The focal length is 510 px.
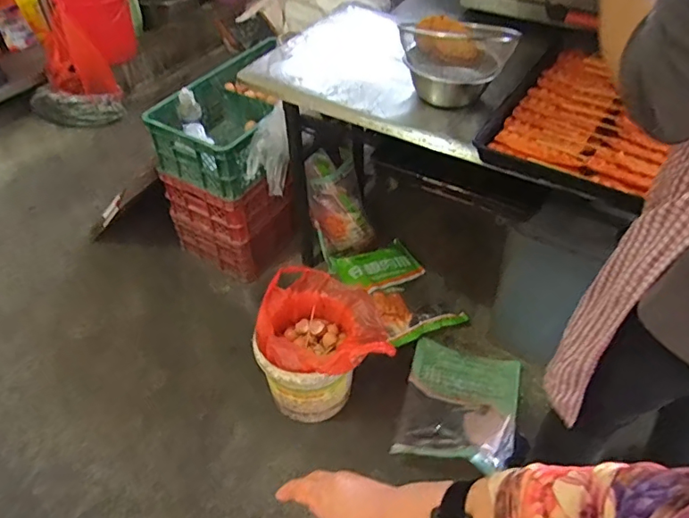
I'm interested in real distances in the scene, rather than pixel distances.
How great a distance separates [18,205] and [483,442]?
6.197 ft

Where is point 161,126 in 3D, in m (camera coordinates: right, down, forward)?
(-0.518, -0.374, 1.449)

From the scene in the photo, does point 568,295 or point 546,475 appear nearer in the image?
point 546,475

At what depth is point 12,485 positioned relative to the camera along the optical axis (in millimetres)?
1312

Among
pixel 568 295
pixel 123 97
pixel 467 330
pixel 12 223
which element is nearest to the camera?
pixel 568 295

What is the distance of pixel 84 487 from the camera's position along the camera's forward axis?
1.304m

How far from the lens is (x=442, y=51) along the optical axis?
1.114m

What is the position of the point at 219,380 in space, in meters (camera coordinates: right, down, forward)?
(-0.357, 0.344, 1.461)

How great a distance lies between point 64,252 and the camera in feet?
6.186

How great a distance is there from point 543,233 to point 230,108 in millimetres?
1092

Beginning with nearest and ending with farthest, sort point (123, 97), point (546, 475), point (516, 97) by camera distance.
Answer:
point (546, 475)
point (516, 97)
point (123, 97)

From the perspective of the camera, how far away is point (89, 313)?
5.476 ft

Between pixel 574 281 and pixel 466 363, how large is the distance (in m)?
0.387

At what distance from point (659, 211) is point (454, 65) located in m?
0.675

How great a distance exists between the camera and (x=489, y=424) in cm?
131.1

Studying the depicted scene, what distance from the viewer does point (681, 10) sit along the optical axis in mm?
411

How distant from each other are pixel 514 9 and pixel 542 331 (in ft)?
3.010

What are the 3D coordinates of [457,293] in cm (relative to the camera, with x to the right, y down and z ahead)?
(37.8, 11.5, 172.0)

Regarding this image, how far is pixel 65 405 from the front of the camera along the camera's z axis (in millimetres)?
1483

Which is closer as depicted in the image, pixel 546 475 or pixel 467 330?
pixel 546 475

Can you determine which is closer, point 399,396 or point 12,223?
point 399,396

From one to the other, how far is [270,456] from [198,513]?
8.82 inches

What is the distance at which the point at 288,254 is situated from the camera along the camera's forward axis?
177.2 centimetres
